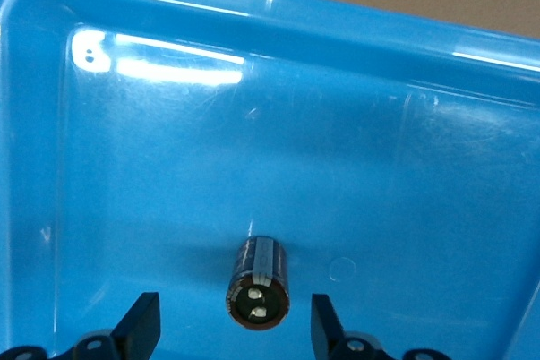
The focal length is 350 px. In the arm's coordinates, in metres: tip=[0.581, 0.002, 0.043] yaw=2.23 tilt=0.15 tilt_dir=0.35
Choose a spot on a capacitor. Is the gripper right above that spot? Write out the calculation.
Capacitor: pixel (258, 296)
Going straight down, the gripper lands at: (234, 317)
Offset right in the image ≈ 0.011 m
Offset up in the image ≈ 0.011 m
Image right, in the arm's axes = (cos(yaw), sin(yaw)) = (cos(2.23), sin(2.23)) = (-0.612, 0.790)
Image up, in the arm's axes = (-sin(yaw), cos(yaw)) = (-0.790, -0.612)
Move = offset right · image right + offset up · image up = 0.011 · (-0.612, 0.790) + 0.011 · (-0.790, -0.612) = (-0.015, 0.002) m
Target = tip + move = (0.581, 0.002) + (-0.015, 0.002) = (0.566, 0.004) m
Length of the move = √((-0.015)² + 0.002²) = 0.015 m
Lined up (within 0.02 m)? 0.015 < 0.02, so yes
